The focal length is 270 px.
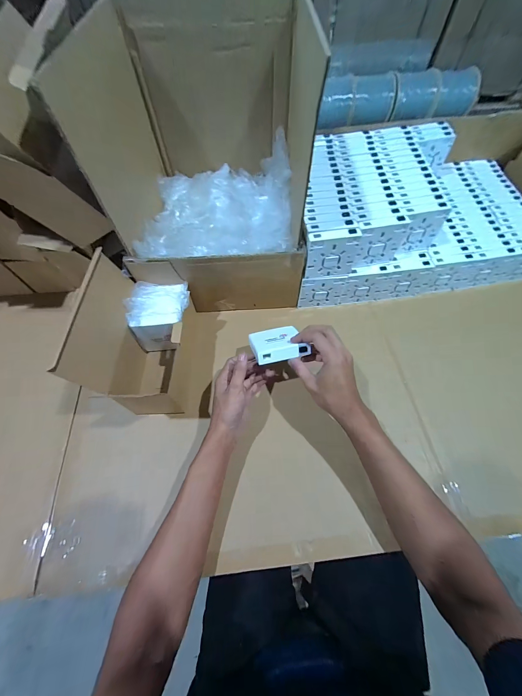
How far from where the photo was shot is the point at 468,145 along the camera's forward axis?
67.1cm

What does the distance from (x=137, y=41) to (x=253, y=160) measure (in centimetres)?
25.3

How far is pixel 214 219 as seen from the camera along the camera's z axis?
0.528 meters

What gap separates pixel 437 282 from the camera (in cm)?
57.6

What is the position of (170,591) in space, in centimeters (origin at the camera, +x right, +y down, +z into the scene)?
(-10.3, 27.7, 30.7)

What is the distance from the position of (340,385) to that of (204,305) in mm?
324

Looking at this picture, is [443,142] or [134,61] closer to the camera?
[134,61]

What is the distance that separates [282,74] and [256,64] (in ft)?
0.157

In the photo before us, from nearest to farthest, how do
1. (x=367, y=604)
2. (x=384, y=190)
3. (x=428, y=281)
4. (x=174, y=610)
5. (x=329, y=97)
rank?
(x=174, y=610)
(x=367, y=604)
(x=384, y=190)
(x=428, y=281)
(x=329, y=97)

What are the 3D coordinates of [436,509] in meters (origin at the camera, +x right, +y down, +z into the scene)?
(0.212, 0.195, 0.325)

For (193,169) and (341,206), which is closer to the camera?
(341,206)

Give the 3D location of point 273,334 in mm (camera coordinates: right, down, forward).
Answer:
(21, -24, 467)

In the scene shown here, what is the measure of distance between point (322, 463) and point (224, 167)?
62.4 cm

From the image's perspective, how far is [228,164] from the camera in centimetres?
58.7

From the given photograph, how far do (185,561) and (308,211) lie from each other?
546mm

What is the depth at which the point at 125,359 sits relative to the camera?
0.455m

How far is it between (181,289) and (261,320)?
177mm

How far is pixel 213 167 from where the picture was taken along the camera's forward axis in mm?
595

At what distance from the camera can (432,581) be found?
12.51 inches

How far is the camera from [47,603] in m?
0.964

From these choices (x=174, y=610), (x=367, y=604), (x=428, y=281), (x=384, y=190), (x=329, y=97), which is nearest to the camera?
(x=174, y=610)

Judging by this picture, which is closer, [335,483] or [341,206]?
[335,483]

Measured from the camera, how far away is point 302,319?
56.5 centimetres
